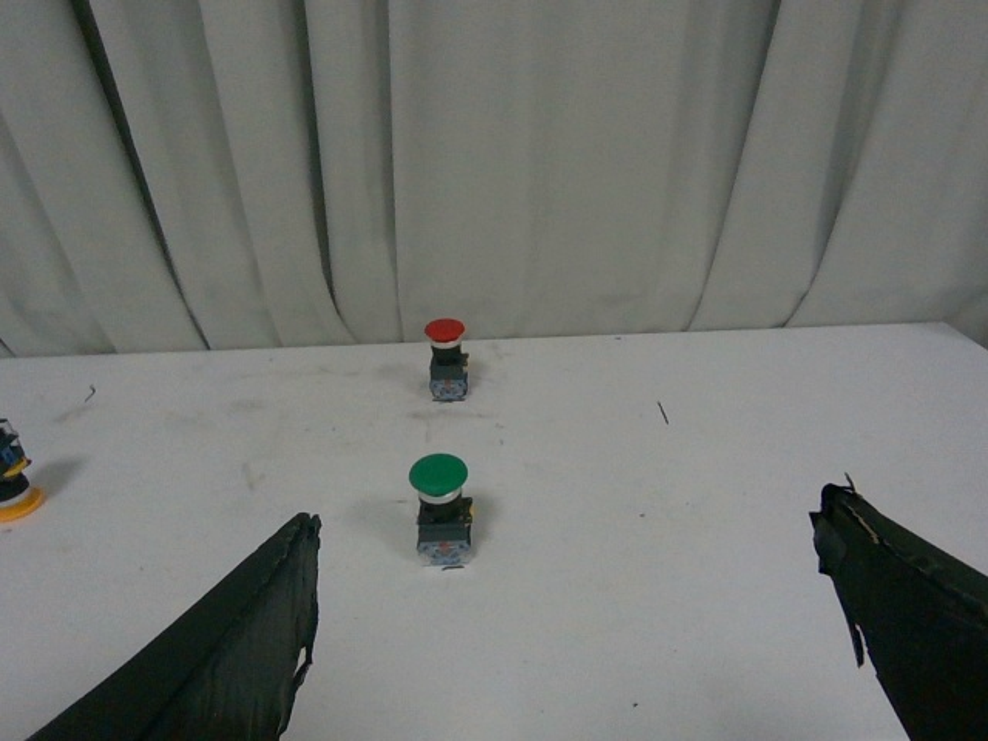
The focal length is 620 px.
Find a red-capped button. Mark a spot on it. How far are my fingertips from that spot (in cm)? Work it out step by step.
Where the fingertips would meet: at (543, 516), depth ≈ 10.0 cm
Red-capped button: at (440, 331), depth ≈ 58.5 cm
Ahead = object depth − fingertip depth = 58.5 − 10.0 = 48.5 cm
Right of the fingertips ≈ -5.9 cm
Down from the fingertips ≈ -6.7 cm
Distance = √(ahead² + right² + down²) = √(48.5² + (-5.9)² + (-6.7)²) = 49.3 cm
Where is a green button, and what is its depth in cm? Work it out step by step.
Position in the image: (437, 474)
Opposite edges: (409, 475), (466, 475)
Span in the image = 466 − 409 = 57 px
Physical span ≈ 3.7 cm
Distance = focal length × physical span / span in the image = 620 × 3.7 / 57 = 40.2 cm
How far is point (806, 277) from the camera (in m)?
0.68
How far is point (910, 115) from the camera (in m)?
0.57
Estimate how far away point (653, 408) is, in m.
0.59
